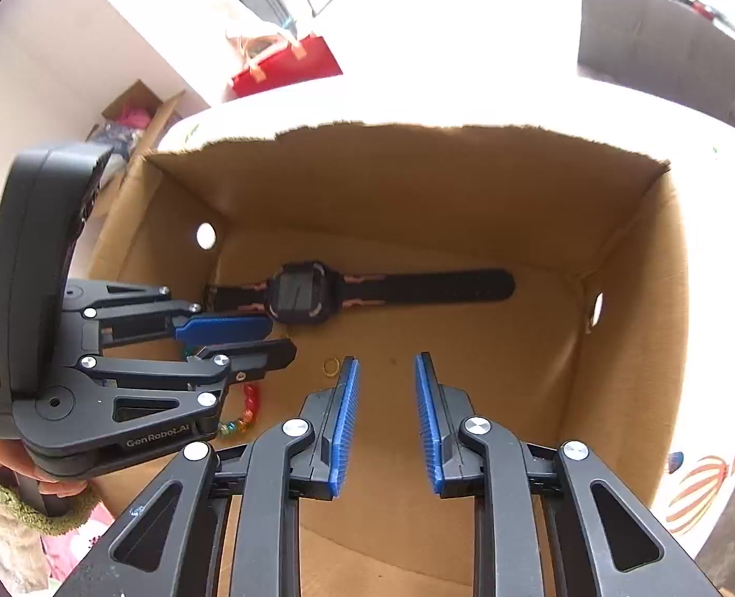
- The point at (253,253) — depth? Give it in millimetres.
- 251 mm.
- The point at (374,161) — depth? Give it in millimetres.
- 133 mm.
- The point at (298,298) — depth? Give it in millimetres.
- 211 mm.
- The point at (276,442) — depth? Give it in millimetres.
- 73 mm.
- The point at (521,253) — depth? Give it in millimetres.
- 169 mm.
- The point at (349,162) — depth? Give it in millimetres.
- 139 mm.
